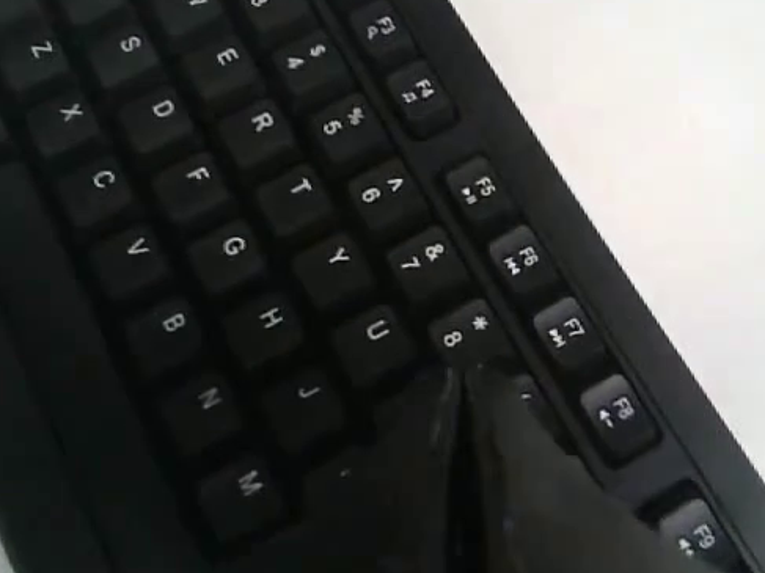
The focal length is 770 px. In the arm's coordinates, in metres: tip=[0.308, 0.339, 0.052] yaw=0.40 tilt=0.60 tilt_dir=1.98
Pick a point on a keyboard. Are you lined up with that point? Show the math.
Keyboard: pixel (255, 192)
Going straight down, the gripper lands at: (454, 457)
Offset right in the picture ≈ -0.048 m
Offset up in the picture ≈ 0.058 m
Picture right, in the arm's axes = (cos(yaw), sin(yaw)) = (cos(0.40), sin(0.40)) = (0.921, 0.389)
Picture up, in the arm's axes = (-sin(yaw), cos(yaw)) = (-0.389, 0.921)
Move = offset right * picture right + offset up * picture up = -0.048 * (0.921, 0.389) + 0.058 * (-0.389, 0.921) = (-0.067, 0.035) m
New position = tip + move = (0.308, 0.339) + (-0.067, 0.035) = (0.241, 0.374) m
Length of the move = sqrt((-0.067)^2 + 0.035^2) = 0.076 m
Lined up (within 0.02 m)? 0.076 >= 0.02, so no
